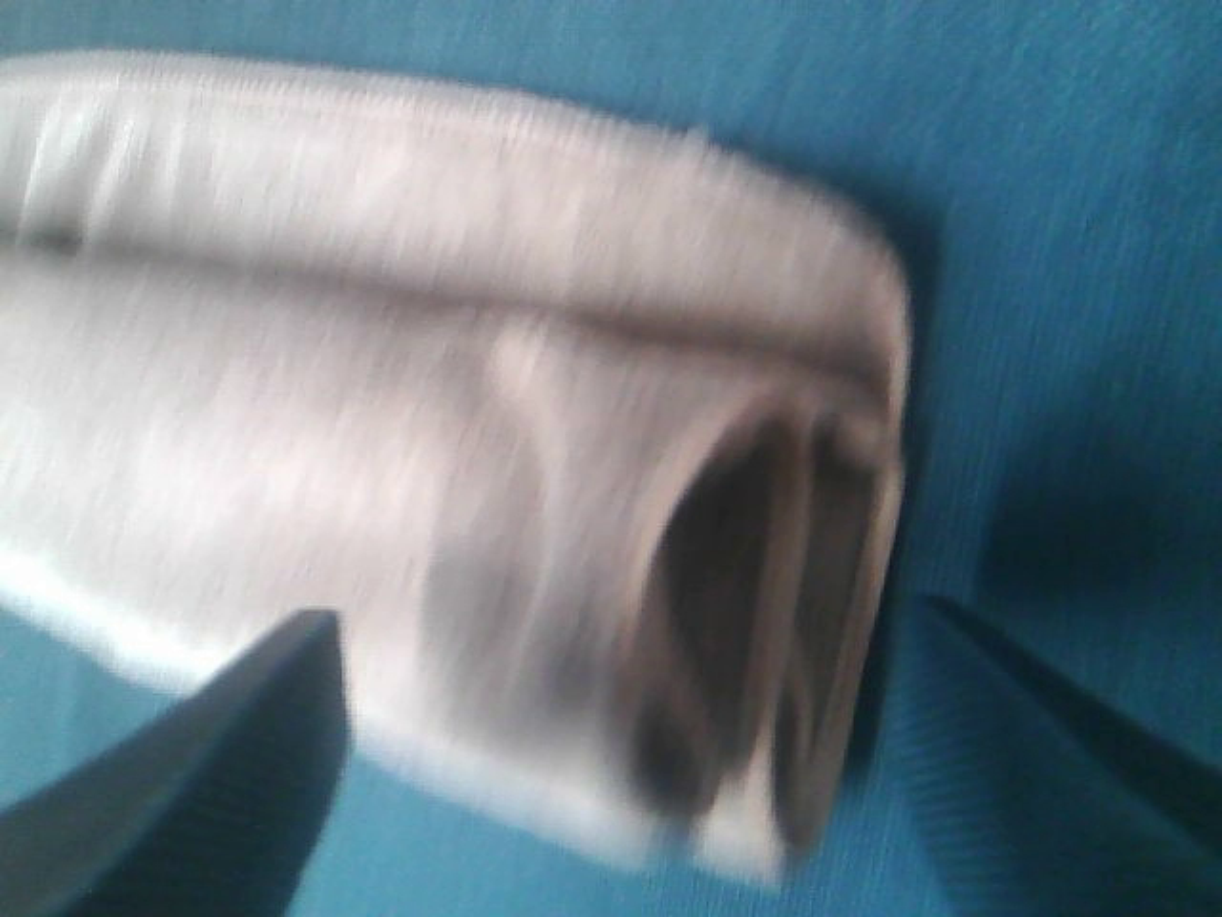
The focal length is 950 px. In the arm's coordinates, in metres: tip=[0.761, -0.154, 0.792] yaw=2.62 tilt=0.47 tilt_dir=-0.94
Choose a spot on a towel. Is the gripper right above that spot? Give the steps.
Towel: at (480, 480)
Where the gripper would land: (612, 674)
Error right in the image ~ -0.021 m
Error up in the image ~ 0.022 m
Image right, in the arm's axes = (cos(yaw), sin(yaw)) = (cos(2.62), sin(2.62)) = (-0.867, 0.498)
Image up, in the arm's axes = (-sin(yaw), cos(yaw)) = (-0.498, -0.867)
Move = error right * image right + error up * image up = -0.021 * (-0.867, 0.498) + 0.022 * (-0.498, -0.867) = (0.007, -0.030) m
Target = tip + move = (0.761, -0.154) + (0.007, -0.030) = (0.768, -0.184) m
Distance to move = sqrt(0.007**2 + (-0.030)**2) = 0.031 m
Lined up (within 0.02 m)? 0.031 >= 0.02, so no
